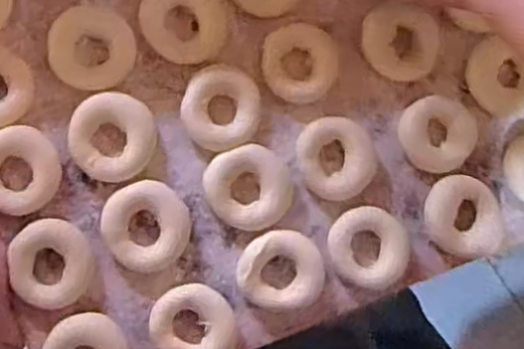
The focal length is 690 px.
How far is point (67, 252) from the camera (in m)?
0.572
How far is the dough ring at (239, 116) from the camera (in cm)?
60.2
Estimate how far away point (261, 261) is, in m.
0.578
